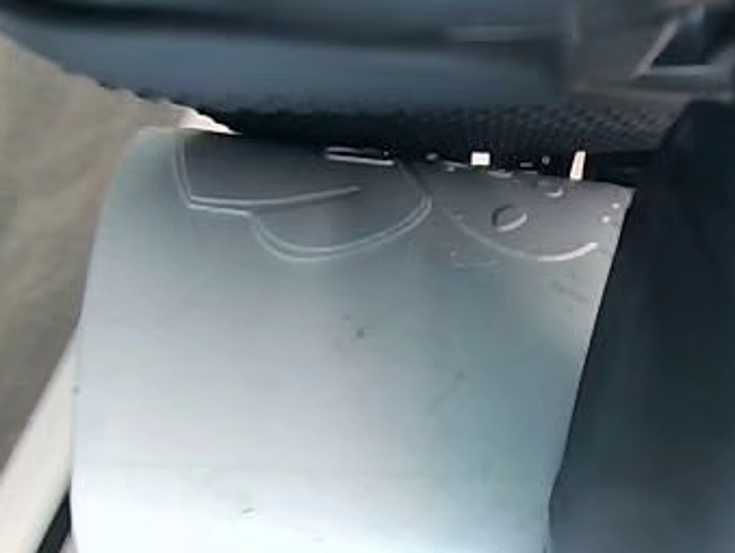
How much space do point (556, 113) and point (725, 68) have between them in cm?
2.3

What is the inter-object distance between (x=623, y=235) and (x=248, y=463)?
0.049 meters

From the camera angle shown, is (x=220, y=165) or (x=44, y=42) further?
(x=220, y=165)

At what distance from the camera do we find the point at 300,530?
76mm

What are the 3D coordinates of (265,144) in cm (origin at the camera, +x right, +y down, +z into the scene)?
(-1.3, -1.8, 9.2)

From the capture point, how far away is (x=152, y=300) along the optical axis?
3.26 inches

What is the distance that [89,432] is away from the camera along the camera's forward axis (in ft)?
0.259

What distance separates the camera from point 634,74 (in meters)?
0.054

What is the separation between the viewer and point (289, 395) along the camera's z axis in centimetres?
7.8

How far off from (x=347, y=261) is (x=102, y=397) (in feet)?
0.107

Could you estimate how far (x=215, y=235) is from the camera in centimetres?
8.5

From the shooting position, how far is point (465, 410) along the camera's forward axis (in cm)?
7.6

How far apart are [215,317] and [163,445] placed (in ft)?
0.052

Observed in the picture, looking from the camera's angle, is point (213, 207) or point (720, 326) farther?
point (213, 207)

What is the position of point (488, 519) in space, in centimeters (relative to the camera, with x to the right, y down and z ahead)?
(1.4, 2.9, 7.4)

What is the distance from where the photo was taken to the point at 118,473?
7.8 centimetres

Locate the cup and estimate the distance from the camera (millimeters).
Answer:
(326, 404), 77 millimeters

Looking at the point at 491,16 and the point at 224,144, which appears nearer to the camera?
the point at 491,16
